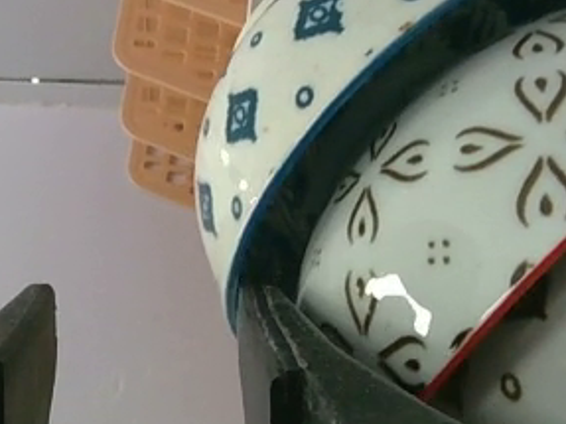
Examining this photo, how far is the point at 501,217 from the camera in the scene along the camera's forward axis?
113 millimetres

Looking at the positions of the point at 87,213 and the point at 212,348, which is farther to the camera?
the point at 87,213

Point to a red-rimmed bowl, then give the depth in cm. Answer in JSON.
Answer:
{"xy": [495, 184], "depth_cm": 11.5}

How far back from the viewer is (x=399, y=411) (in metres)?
0.088

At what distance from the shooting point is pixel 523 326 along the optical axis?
0.366ft

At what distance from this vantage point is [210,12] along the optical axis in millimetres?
426

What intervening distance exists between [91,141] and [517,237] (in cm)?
58.9

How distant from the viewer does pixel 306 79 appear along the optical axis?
136mm

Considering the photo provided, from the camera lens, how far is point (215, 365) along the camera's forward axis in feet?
1.909

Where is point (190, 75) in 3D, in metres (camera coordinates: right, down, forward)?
(-0.060, -0.088, 0.498)

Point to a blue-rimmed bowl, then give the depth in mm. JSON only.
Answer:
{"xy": [340, 66], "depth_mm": 132}

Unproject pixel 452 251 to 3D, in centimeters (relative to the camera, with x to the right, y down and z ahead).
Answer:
(2.4, 0.6, 11.5)

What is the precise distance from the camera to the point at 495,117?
0.120 meters

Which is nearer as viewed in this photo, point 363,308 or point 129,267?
point 363,308

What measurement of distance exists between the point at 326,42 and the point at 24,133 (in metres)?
0.572

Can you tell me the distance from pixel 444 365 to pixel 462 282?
0.039 ft

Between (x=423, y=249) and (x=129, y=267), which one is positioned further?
(x=129, y=267)

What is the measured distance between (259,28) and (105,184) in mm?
509

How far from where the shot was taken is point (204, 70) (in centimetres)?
49.9
